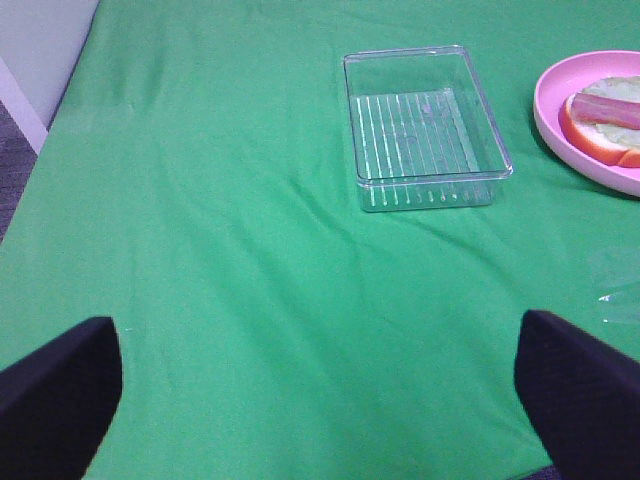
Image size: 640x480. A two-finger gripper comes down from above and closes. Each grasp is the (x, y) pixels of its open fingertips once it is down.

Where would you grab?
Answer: [[443, 114], [509, 129]]

